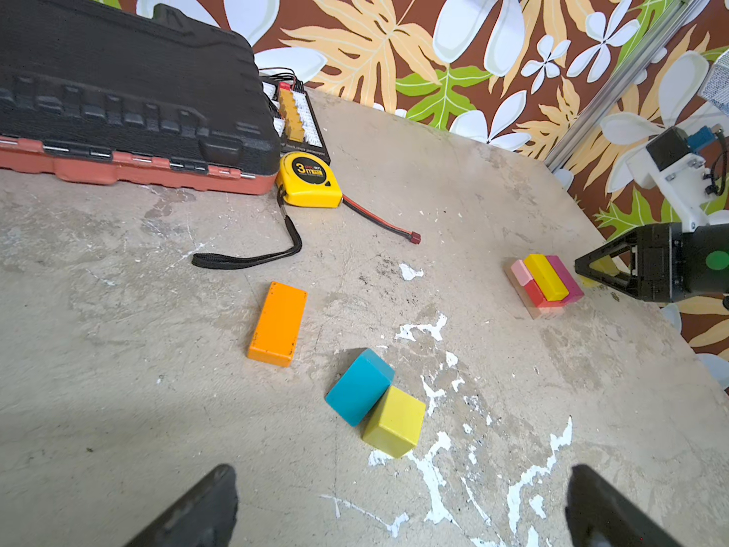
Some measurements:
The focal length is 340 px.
Suppose a caption reads 'the yellow brick at pixel (555, 291) appears on the right side of the yellow cube at pixel (392, 431)'. Is the caption correct?
yes
Putting the yellow brick at pixel (555, 291) and the yellow cube at pixel (392, 431) in a lunchbox without changing their sideways order in the image, on which side does the yellow cube at pixel (392, 431) end up: right or left?
left
Would a depth camera at this viewpoint give the yellow brick at pixel (555, 291) a greater depth reading than the yellow cube at pixel (392, 431)?
yes
